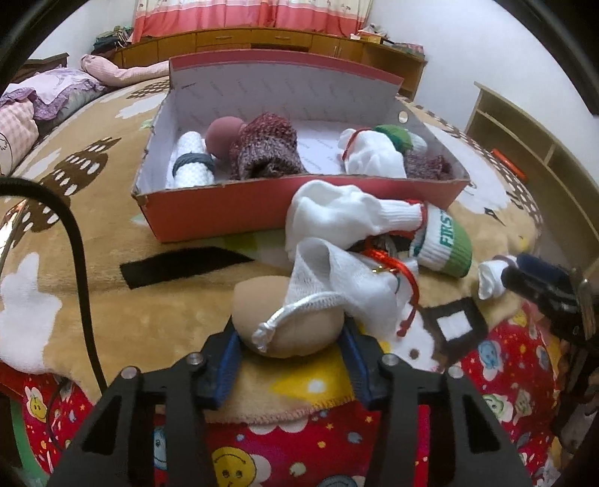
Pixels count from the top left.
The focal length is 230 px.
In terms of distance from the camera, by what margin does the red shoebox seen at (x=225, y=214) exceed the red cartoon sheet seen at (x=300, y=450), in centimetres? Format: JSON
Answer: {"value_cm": 4.1}
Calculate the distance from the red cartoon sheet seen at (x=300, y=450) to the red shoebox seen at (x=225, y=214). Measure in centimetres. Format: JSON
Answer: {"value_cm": 14.1}
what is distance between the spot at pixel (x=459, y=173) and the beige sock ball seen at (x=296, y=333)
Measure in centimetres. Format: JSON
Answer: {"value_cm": 21.7}
